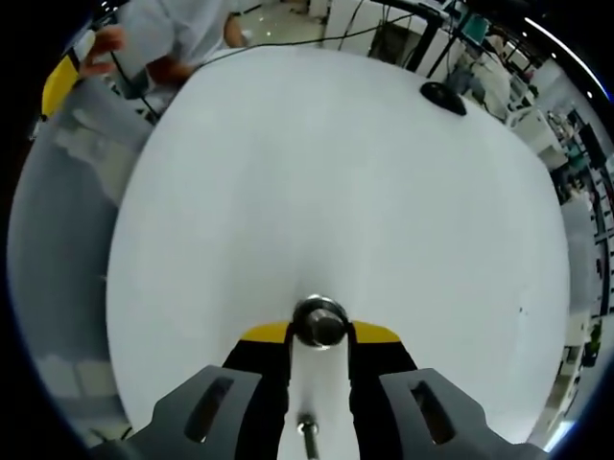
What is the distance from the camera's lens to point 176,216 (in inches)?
6.62

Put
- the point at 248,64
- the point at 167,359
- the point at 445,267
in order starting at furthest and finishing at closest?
the point at 248,64, the point at 445,267, the point at 167,359

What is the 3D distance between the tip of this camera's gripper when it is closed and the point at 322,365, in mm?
57

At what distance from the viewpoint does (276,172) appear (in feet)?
0.63

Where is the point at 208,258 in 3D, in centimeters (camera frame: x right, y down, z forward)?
(-9.4, 2.1, 16.3)

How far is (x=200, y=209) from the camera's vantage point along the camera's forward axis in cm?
17.3

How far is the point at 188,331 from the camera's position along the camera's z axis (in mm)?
143

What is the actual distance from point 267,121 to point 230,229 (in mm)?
135

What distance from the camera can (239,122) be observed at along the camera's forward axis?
0.672 feet

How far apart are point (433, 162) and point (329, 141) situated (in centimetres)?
14.0

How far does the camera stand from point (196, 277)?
157mm

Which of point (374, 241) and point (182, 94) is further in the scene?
point (182, 94)

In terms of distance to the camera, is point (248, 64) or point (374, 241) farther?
point (248, 64)

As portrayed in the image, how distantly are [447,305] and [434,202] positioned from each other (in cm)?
11.7

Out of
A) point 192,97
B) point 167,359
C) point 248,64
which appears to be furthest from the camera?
point 248,64

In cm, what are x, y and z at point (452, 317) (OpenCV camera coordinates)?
(15.2, 9.2, 17.2)

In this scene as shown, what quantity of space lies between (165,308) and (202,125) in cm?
21.3

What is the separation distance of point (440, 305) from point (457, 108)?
1.173 feet

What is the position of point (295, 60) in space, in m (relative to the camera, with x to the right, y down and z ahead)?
(-0.032, -0.300, 0.256)

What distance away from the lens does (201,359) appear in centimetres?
13.7

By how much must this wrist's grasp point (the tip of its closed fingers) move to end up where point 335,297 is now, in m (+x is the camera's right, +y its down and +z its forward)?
(0.014, -0.008, 0.042)

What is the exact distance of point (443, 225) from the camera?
19.9 cm

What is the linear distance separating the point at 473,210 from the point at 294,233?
238mm

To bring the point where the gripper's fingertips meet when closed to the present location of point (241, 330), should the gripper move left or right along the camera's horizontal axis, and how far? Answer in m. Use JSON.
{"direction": "left", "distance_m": 0.066}

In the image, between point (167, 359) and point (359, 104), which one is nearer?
point (167, 359)

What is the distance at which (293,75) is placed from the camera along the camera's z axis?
0.791ft

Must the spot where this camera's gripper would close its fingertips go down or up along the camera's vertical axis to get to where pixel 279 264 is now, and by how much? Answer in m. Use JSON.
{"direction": "up", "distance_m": 0.037}
